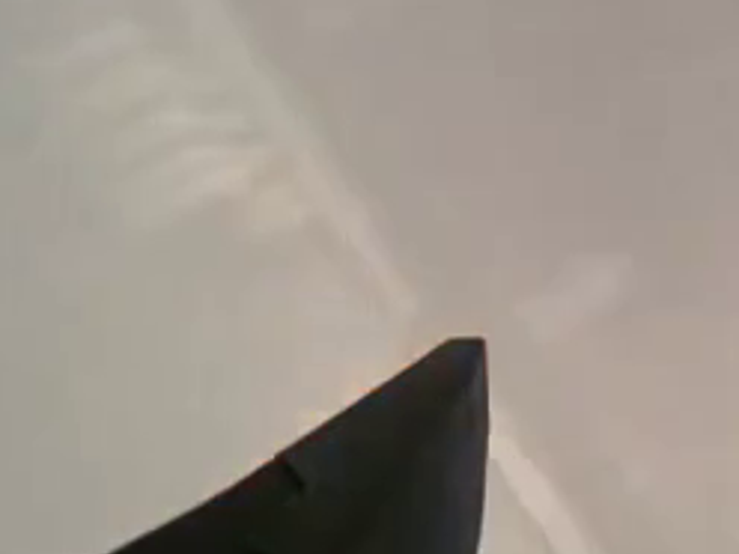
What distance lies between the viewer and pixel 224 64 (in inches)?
14.88

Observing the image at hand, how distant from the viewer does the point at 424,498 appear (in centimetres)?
8.1

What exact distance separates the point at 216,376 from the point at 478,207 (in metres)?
0.105

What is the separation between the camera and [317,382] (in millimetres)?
322

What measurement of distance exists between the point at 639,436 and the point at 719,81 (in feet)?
0.502

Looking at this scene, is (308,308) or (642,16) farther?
(642,16)

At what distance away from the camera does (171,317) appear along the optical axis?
1.096 feet

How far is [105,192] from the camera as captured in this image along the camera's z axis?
0.356 meters

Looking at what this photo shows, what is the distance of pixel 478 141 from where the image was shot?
359 mm

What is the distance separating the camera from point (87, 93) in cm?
37.3

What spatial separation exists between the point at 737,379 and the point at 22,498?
8.81 inches

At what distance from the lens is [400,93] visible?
370mm

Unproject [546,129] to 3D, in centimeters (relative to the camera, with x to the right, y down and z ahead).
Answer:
(6.7, -5.6, 36.1)

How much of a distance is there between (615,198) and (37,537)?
21.3cm

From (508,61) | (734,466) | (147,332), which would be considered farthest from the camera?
(508,61)

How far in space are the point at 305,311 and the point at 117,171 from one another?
3.35 inches

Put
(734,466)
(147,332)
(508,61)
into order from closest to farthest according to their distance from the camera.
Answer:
1. (734,466)
2. (147,332)
3. (508,61)

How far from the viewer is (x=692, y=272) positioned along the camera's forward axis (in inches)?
13.07

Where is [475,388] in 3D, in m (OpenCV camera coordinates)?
(0.011, 0.011, 0.096)

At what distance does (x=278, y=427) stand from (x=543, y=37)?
0.183 m

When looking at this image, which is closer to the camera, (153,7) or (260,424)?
(260,424)

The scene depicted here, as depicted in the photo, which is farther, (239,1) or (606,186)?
(239,1)

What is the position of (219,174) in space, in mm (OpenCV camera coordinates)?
(-51, -37, 357)
